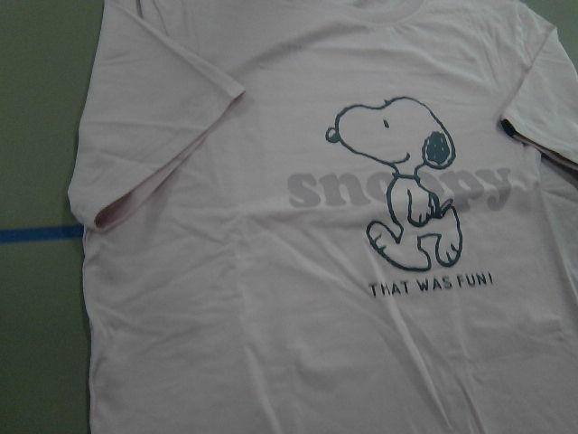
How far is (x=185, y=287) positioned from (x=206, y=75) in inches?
7.14

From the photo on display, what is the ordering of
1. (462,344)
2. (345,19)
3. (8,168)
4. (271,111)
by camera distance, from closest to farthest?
(8,168) < (462,344) < (271,111) < (345,19)

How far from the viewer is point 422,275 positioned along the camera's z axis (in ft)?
1.10

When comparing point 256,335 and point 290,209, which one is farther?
point 290,209

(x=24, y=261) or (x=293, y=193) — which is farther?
(x=293, y=193)

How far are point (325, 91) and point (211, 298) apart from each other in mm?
208

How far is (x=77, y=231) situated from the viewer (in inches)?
11.43

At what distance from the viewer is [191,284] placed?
292 mm

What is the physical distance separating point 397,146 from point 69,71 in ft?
0.91

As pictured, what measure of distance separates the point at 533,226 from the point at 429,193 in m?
0.10

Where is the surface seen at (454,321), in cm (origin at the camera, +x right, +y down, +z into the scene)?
(12.8, 7.9, 32.6)

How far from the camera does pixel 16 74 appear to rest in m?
0.32

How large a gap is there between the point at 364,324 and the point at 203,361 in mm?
117

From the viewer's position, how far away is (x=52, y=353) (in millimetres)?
260

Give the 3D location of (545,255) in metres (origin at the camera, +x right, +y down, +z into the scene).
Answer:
(0.221, 0.031, 0.363)

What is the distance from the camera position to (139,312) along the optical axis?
27.9 centimetres

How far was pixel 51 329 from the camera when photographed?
26.6cm

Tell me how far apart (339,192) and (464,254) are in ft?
0.38

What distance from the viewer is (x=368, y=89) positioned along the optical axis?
38.7cm

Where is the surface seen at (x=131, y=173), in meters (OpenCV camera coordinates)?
(-0.117, -0.034, 0.312)

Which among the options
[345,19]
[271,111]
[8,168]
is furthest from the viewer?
[345,19]

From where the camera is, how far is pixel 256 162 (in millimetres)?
337

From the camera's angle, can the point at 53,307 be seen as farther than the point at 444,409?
No
